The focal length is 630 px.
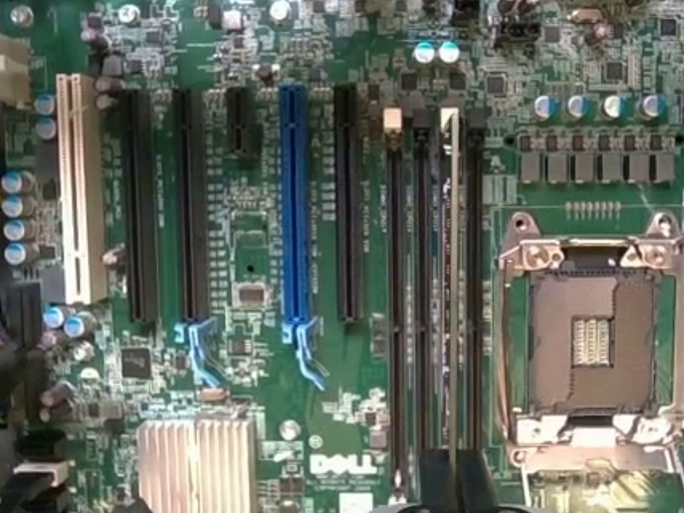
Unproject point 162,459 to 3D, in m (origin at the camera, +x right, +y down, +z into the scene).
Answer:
(-0.070, 0.080, 0.258)

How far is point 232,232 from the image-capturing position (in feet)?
0.839

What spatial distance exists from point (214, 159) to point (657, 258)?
0.585 ft

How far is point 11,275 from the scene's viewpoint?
10.51 inches

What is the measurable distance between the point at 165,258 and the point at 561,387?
0.547ft

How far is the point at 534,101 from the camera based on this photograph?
0.758 feet

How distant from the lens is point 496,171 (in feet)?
0.794

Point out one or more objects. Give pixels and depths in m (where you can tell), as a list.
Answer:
- ram (448, 291)
- silver heatsink (198, 467): 0.256 m
- socket (592, 333): 0.244 m

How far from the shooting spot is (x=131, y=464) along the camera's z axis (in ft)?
0.887

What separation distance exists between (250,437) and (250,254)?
7.3 centimetres

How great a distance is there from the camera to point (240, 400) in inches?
10.31

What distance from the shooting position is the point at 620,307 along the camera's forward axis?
0.241 meters

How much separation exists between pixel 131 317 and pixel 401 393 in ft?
0.361

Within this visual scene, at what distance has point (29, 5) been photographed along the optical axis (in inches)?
9.97

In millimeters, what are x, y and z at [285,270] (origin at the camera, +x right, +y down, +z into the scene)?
(-21, 5, 247)
